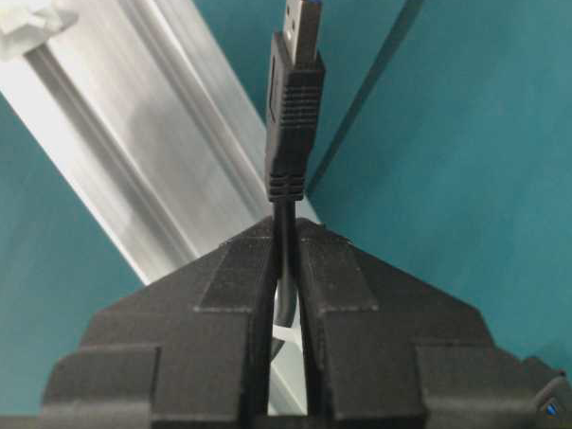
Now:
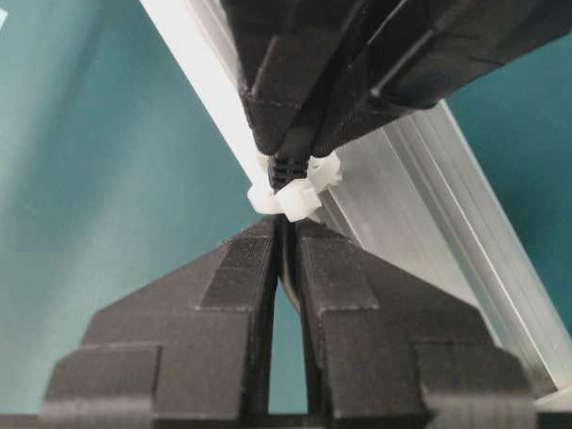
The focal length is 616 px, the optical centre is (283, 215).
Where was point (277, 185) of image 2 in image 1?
moved
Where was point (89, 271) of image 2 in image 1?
out of view
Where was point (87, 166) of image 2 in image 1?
out of view
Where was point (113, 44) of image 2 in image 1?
out of view
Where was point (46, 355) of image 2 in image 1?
out of view
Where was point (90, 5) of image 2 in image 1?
out of view
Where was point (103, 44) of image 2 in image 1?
out of view
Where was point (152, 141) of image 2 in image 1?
out of view
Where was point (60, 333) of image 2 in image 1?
out of view
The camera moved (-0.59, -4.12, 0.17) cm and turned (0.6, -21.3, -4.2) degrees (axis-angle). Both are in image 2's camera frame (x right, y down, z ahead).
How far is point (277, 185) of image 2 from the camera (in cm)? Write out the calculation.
In image 1: it moved, so can't triangulate
Depth: about 15.5 cm
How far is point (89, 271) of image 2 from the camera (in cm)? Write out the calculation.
In image 1: out of view, so can't triangulate
Depth: about 22.4 cm
